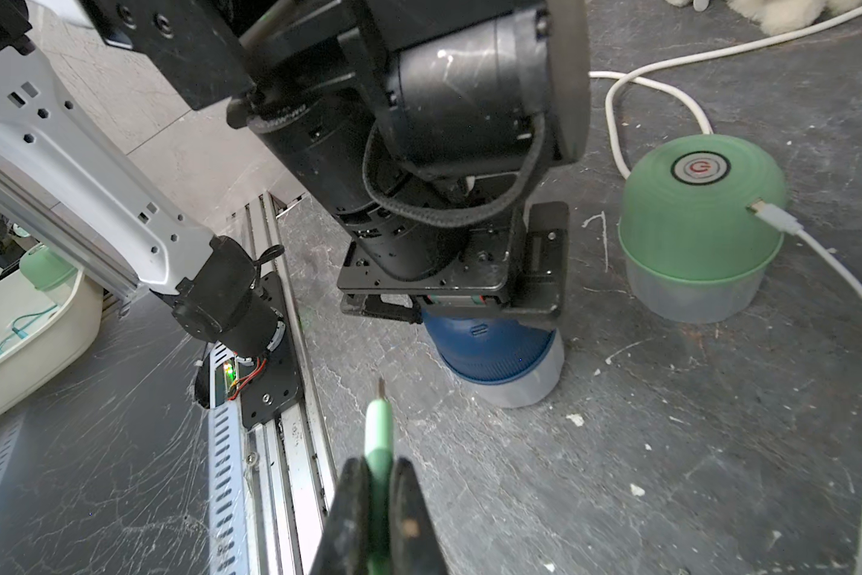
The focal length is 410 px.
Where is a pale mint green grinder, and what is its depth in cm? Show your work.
Position in the image: (698, 246)
Edges: (688, 322), (714, 134)
Size in the image = sqrt((714 - 688)^2 + (322 - 134)^2) = 190 px
True size: about 12.4 cm
Distance = focal length * true size / size in the image = 410 * 12.4 / 190 = 26.8 cm
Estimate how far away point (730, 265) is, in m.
0.25
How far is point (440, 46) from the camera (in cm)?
10.0
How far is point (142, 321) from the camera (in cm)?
64.1
